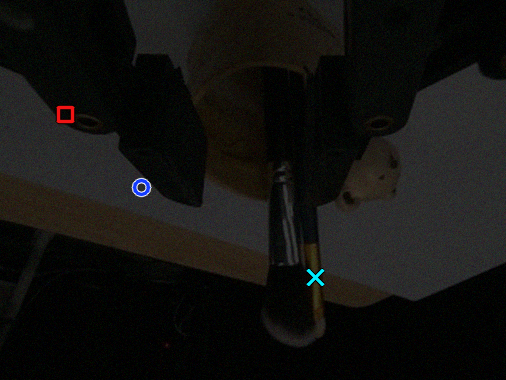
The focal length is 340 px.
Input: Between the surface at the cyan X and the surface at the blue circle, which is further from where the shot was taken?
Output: surface at the blue circle
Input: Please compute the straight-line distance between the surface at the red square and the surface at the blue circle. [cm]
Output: 21.0
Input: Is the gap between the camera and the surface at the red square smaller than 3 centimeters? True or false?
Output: False
